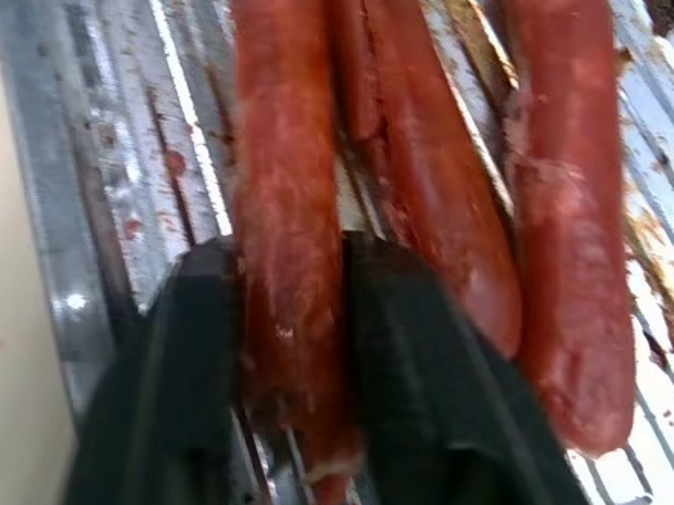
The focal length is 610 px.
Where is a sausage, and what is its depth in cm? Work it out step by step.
Location: (285, 219)
Opposite edges: (236, 237), (341, 229)
Apparent span = sqrt((341 - 236)^2 + (237 - 229)^2) = 105 px
Physical span ≈ 1.6 cm
Depth = focal length * physical span / apparent span = 610 * 1.6 / 105 = 9.3 cm
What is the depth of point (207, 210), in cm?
10.7
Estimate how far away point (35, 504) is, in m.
0.104
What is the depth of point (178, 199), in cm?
10.8
